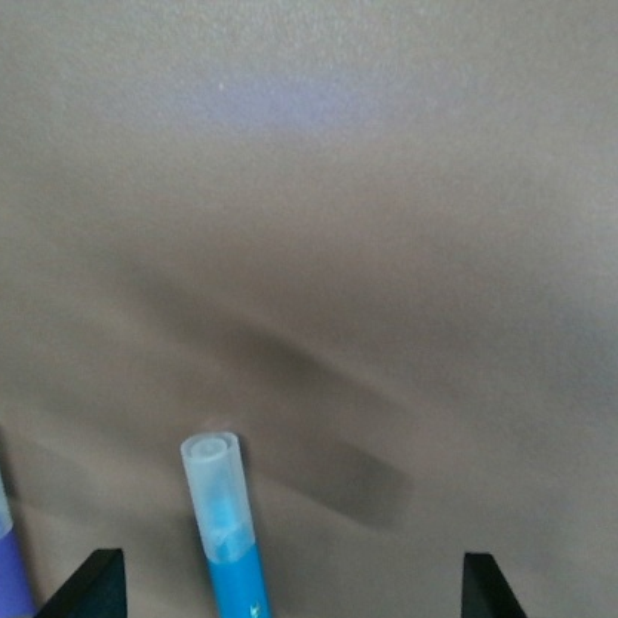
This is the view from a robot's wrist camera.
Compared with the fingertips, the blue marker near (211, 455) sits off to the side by 2.4 cm left.
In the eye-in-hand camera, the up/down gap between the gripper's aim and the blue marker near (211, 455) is 3.4 cm up.
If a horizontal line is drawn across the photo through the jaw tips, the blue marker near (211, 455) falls above it.
